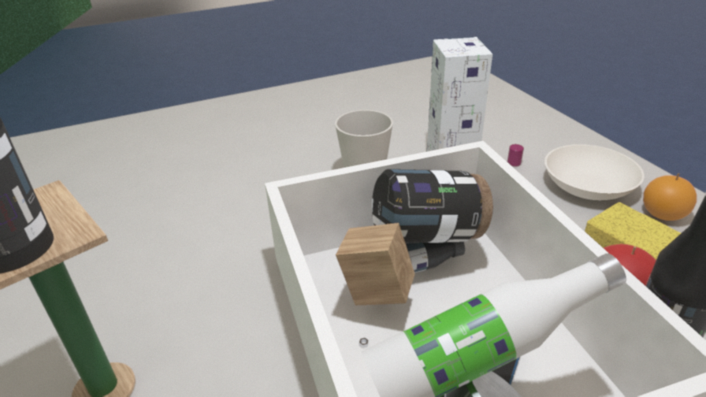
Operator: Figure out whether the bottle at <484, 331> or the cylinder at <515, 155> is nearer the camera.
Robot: The bottle.
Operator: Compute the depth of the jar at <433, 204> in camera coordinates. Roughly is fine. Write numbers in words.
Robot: Sixty centimetres.
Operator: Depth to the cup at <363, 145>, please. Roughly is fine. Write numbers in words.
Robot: Seventy-nine centimetres.
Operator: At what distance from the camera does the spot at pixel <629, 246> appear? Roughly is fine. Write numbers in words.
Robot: Sixty centimetres.
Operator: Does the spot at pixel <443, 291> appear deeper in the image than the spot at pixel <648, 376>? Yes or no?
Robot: Yes.
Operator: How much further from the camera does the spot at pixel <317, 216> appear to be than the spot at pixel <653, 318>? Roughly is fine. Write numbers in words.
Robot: Twenty-two centimetres.
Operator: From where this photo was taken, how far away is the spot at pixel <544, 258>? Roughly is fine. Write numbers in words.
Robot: Sixty-one centimetres.
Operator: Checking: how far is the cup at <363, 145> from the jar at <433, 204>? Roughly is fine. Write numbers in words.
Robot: Twenty-two centimetres.
